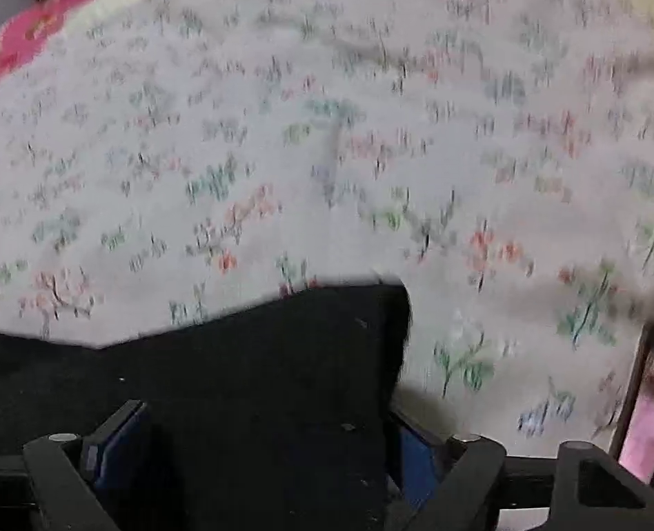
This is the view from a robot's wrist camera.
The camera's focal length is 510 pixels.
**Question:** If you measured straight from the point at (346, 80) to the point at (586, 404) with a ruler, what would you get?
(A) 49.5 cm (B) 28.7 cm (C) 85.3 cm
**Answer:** B

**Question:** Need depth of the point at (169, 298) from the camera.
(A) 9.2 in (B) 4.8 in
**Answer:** A

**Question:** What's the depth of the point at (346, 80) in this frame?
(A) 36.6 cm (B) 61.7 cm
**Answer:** A

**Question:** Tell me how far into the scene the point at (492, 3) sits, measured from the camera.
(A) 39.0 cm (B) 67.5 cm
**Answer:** A

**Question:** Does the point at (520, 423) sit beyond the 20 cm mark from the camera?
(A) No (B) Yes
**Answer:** A

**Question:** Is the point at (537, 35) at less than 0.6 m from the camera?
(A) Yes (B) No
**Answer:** A

